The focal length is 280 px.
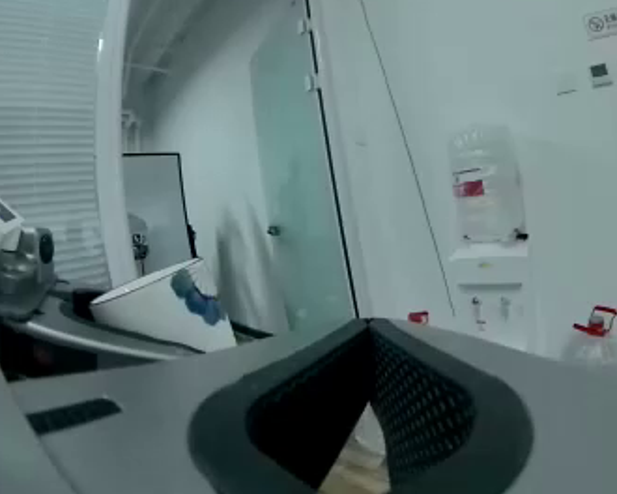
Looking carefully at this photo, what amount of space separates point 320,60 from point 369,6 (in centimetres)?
48.8

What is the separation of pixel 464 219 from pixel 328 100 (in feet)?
2.779

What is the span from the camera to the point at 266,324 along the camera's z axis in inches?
97.09

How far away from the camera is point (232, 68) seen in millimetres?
2116

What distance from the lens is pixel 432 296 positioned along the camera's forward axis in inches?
53.65

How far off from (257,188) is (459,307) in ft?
5.334

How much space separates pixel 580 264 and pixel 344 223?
1.061m

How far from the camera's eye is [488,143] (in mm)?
818

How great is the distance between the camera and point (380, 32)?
118.1cm

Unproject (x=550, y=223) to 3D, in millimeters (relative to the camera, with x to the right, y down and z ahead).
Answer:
(978, -42, 902)

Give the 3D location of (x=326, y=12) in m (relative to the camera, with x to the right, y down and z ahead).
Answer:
(0.036, -1.232, 1.182)

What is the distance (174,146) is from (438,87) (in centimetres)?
304.0

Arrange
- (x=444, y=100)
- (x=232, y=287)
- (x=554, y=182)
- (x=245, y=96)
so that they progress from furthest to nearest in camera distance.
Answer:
(x=232, y=287) > (x=245, y=96) > (x=444, y=100) > (x=554, y=182)

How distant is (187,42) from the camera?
269.3 cm

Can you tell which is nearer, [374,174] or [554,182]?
[554,182]

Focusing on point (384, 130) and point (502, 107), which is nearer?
point (502, 107)

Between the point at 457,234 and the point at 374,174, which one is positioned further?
the point at 374,174

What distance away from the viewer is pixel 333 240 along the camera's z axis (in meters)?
1.402

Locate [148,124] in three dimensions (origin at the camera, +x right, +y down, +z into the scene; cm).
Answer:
(-238.4, -161.2, 372.6)

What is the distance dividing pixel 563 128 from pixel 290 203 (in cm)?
150.1

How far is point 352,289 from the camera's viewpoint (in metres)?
1.375

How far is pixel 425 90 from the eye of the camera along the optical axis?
1117 millimetres

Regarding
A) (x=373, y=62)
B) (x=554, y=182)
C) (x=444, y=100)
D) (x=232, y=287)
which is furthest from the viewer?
(x=232, y=287)
